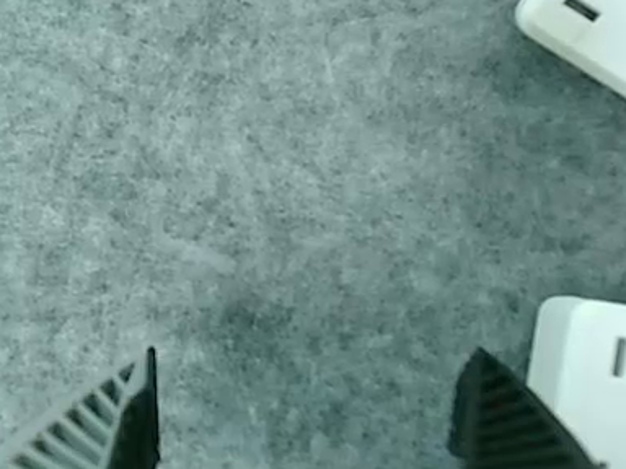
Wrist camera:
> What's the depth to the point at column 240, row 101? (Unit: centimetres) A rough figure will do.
16 cm.
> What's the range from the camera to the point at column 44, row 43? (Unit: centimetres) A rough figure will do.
15 cm.
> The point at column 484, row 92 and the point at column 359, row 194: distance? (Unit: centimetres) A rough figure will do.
3 cm.
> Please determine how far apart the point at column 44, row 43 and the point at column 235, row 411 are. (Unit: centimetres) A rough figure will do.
9 cm.
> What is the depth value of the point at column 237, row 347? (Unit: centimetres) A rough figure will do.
15 cm.
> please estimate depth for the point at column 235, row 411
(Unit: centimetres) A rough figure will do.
15 cm.
